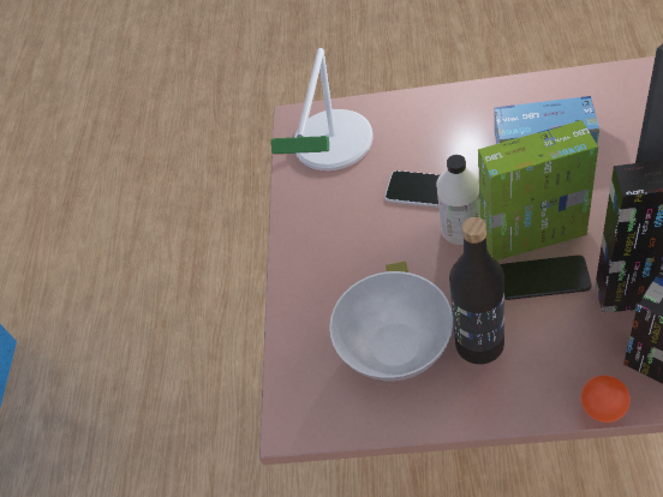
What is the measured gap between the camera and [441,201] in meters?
1.35

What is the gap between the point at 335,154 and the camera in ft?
5.14

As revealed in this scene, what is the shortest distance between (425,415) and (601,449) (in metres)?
0.95

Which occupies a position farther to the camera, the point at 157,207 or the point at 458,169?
the point at 157,207

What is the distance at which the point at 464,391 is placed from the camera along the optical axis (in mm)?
1254

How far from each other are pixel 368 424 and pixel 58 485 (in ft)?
4.19

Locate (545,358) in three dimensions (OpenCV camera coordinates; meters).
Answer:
(0.329, 0.169, 1.264)

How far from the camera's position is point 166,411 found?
2.27 metres

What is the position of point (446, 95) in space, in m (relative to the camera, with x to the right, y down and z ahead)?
(0.228, -0.304, 1.638)

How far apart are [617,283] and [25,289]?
6.449 feet

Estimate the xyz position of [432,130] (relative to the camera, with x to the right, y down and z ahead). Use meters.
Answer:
(0.195, -0.228, 1.588)

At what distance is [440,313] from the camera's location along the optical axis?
129.6 cm

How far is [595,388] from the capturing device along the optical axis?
45.48 inches

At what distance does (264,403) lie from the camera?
129.8 cm

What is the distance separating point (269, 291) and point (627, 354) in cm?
59.0

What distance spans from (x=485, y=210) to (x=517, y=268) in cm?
11.7

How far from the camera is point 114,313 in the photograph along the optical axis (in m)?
2.50

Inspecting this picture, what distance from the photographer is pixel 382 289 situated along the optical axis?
52.69 inches

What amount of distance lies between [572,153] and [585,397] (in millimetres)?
356
